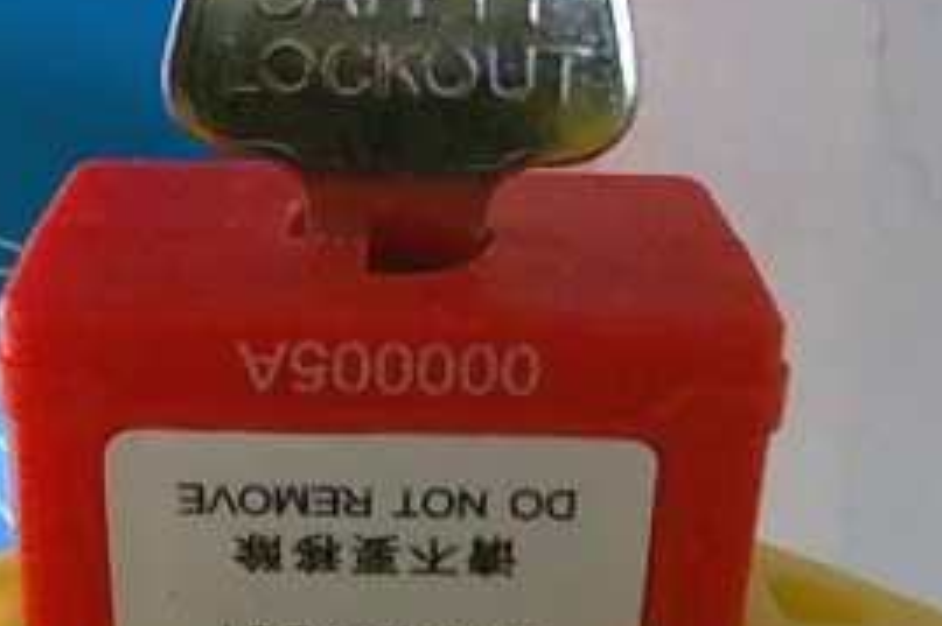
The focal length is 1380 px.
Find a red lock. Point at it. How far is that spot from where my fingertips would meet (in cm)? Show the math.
Where the fingertips would meet: pixel (382, 625), depth ~ 9.4 cm
Red lock: pixel (393, 543), depth ~ 6.8 cm
Ahead = object depth - fingertip depth = 6.8 - 9.4 = -2.6 cm
Right of the fingertips ~ 0.0 cm
Down from the fingertips ~ -1.3 cm
Straight-line distance = sqrt(ahead**2 + right**2 + down**2) = sqrt((-2.6)**2 + 0.0**2 + (-1.3)**2) = 2.9 cm
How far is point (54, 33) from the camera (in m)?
0.553
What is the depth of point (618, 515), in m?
0.068
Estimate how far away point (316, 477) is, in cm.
6.7
